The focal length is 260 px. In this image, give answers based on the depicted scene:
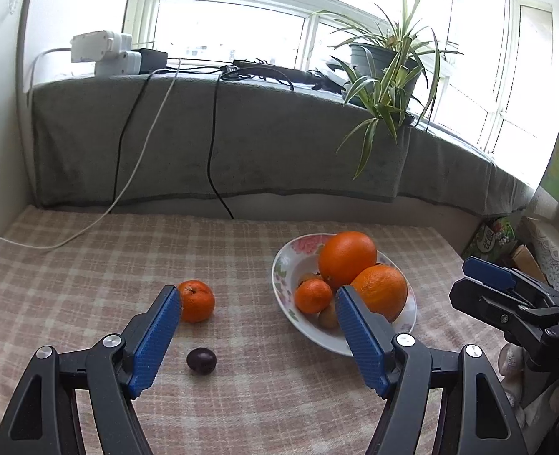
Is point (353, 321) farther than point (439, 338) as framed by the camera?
No

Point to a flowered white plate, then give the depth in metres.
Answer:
(285, 273), 0.280 metres

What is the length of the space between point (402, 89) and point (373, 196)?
217 mm

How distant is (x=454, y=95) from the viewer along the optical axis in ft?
3.907

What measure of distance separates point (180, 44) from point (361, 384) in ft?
3.956

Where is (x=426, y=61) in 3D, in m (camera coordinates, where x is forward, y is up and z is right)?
(1.019, 0.887, 0.825)

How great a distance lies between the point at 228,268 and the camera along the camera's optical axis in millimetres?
300

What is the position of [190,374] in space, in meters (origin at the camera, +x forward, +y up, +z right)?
(0.185, -0.128, -0.074)

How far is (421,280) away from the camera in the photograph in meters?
0.356

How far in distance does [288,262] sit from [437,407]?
0.248 meters

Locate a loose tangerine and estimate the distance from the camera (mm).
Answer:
(195, 300), 219 mm

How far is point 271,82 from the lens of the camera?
0.368m

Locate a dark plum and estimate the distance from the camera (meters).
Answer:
(201, 360), 0.184 meters

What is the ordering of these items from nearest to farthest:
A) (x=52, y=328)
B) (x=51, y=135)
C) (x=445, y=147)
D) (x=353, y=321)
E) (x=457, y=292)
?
(x=353, y=321) < (x=457, y=292) < (x=52, y=328) < (x=51, y=135) < (x=445, y=147)

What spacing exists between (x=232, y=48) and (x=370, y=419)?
3.993 feet

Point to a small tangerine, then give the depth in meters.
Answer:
(313,296), 0.237 meters

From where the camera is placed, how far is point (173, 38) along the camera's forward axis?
792 millimetres

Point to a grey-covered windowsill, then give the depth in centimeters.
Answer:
[263, 143], 36.6 centimeters

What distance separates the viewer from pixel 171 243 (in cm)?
30.8

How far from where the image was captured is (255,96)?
0.321 meters

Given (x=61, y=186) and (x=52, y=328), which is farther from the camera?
(x=61, y=186)

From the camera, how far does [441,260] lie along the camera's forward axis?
417 mm
